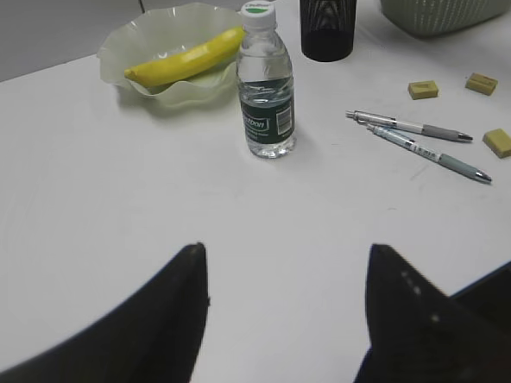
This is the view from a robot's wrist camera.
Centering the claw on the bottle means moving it 17 mm to the left and 11 mm up.
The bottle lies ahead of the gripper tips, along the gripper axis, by 318 mm.
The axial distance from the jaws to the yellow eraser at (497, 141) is 353 mm.
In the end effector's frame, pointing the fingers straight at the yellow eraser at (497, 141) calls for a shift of 242 mm to the right and 79 mm down.
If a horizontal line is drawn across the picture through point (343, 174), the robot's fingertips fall below it.
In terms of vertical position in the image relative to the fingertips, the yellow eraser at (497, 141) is further up.
